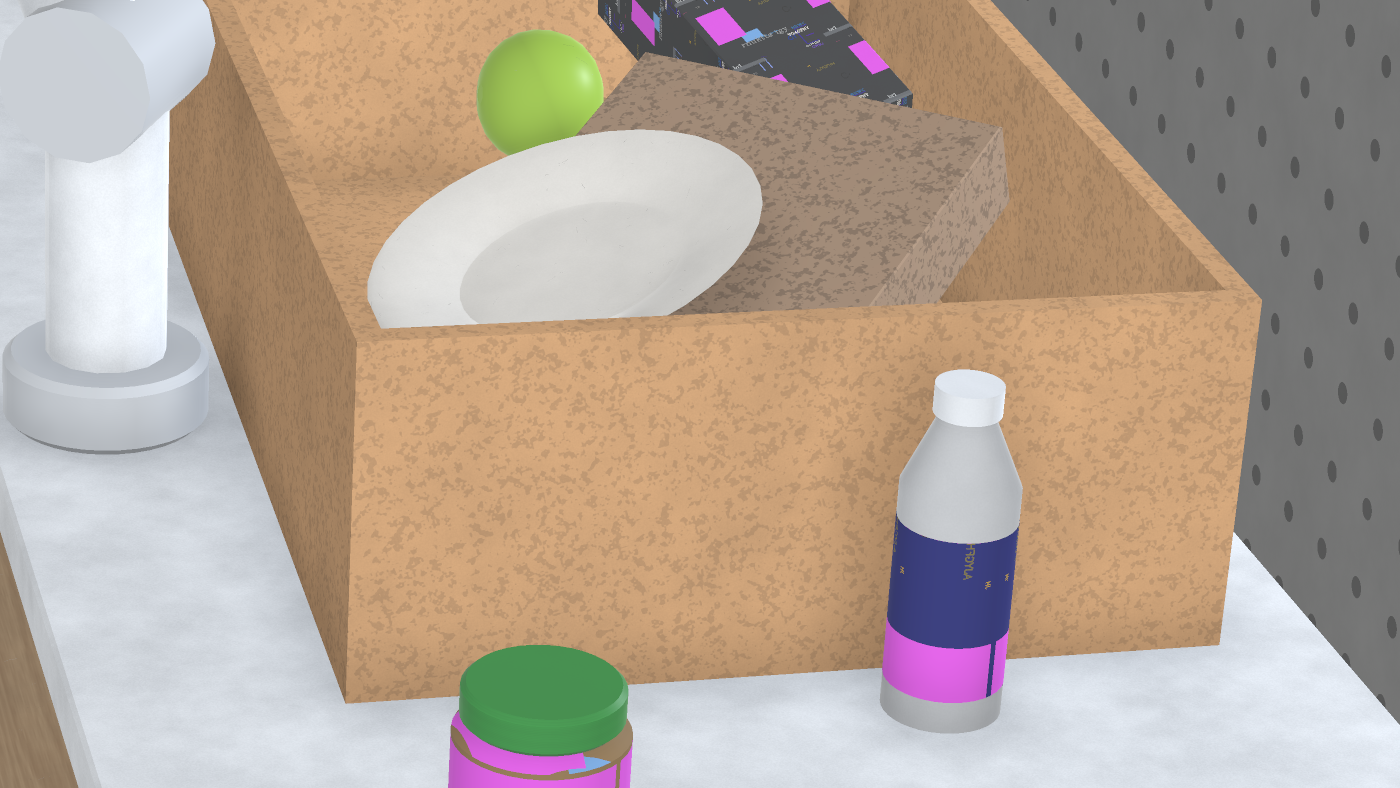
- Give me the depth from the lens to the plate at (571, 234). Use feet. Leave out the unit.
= 6.6
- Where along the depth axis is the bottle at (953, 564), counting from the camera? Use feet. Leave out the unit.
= 6.1
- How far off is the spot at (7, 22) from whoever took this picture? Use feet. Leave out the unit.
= 8.6
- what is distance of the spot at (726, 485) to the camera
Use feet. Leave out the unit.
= 6.2
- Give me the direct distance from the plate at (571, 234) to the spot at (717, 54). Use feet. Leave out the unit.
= 0.6
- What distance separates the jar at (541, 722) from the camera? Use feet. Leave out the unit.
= 5.1
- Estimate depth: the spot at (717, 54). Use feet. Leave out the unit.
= 7.1
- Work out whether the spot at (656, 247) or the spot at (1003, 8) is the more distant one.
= spot at (1003, 8)
